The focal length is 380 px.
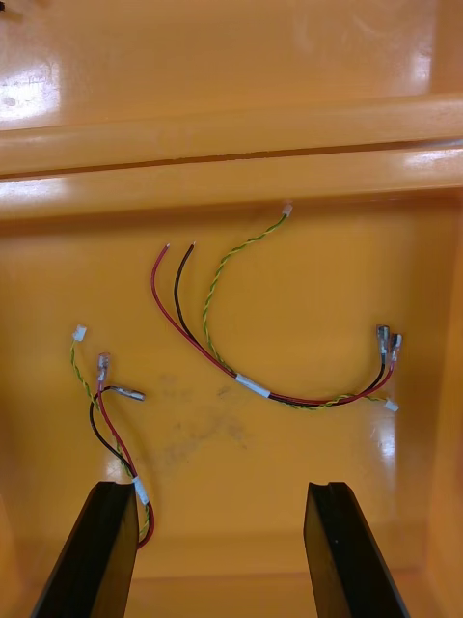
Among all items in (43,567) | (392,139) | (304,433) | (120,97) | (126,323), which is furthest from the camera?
(43,567)

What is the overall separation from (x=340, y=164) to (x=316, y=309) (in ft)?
0.33

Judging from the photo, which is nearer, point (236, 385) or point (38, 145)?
point (38, 145)

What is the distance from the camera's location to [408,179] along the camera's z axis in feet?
0.47

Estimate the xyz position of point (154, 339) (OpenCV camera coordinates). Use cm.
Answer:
(-4.1, 1.8, 22.9)

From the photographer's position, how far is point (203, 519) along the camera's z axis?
268 millimetres

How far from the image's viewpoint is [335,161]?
14.1cm

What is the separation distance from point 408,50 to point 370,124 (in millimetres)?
87

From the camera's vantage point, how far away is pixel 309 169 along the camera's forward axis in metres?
0.14

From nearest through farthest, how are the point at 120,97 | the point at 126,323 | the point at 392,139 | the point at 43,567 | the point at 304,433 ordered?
the point at 392,139, the point at 120,97, the point at 126,323, the point at 304,433, the point at 43,567

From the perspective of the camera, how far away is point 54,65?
18.9 cm

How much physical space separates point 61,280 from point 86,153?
0.10m

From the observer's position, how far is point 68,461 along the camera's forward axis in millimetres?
254

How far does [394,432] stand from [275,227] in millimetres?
155

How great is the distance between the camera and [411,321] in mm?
226

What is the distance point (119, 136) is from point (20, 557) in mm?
306

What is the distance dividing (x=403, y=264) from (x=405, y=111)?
9.9 cm

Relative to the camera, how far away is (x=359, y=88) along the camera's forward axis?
0.19 m

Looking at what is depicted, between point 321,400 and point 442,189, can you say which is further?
point 321,400

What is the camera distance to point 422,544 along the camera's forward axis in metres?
0.27

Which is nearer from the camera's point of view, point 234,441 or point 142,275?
point 142,275

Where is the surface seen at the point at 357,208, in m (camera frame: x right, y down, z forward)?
(0.073, -0.055, 0.208)

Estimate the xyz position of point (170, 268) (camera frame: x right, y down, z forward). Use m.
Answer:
(-0.030, -0.023, 0.217)
